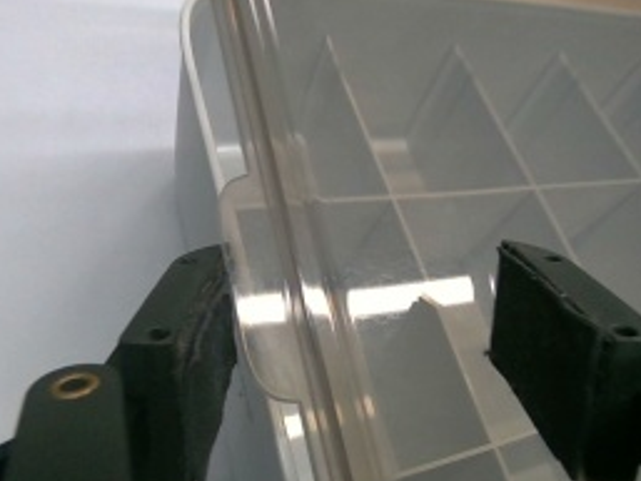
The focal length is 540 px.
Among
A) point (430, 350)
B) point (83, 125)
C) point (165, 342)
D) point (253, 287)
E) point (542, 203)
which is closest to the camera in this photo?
point (165, 342)

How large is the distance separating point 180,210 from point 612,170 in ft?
0.592

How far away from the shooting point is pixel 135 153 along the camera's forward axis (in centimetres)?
22.7

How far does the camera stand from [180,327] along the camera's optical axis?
0.072 metres

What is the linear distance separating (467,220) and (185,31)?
0.109m

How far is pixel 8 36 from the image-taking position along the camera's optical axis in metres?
0.242

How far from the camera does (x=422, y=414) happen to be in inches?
5.35

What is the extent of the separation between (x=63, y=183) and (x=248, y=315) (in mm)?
151

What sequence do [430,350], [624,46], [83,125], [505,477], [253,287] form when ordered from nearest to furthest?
1. [253,287]
2. [505,477]
3. [430,350]
4. [83,125]
5. [624,46]

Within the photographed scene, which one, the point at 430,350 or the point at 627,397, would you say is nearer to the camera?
the point at 627,397

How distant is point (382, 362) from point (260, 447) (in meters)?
0.053

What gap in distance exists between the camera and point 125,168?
22.2 centimetres

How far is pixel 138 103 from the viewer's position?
0.243 metres

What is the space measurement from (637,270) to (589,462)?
0.563 feet

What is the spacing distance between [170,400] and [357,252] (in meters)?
0.105

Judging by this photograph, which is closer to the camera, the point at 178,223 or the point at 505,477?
the point at 505,477

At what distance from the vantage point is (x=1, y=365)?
0.168 metres

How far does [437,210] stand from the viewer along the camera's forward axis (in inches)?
7.25

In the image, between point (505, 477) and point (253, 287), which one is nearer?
point (253, 287)

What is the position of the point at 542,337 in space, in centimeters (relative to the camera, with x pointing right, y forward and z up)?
(3.4, 8.3, -1.5)

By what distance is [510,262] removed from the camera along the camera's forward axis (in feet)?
0.302

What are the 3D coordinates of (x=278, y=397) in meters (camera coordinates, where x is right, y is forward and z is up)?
(-0.007, 0.088, -0.026)

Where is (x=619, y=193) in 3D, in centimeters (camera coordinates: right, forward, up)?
(12.3, 22.5, 1.9)
